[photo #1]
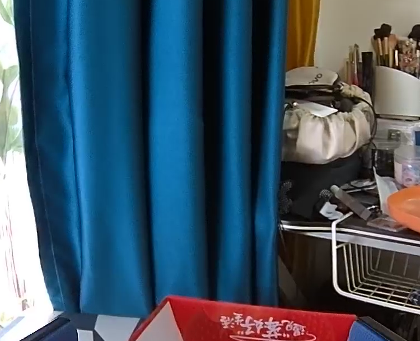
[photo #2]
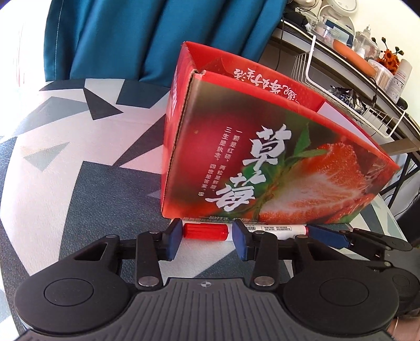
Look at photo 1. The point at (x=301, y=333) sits 59 cm from the camera.
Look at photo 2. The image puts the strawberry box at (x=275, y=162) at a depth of 14 cm.
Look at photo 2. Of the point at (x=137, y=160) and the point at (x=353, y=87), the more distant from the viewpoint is the point at (x=353, y=87).
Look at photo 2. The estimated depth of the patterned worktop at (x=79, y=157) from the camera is 19 cm.
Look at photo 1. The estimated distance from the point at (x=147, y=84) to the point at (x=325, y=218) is 35 cm.
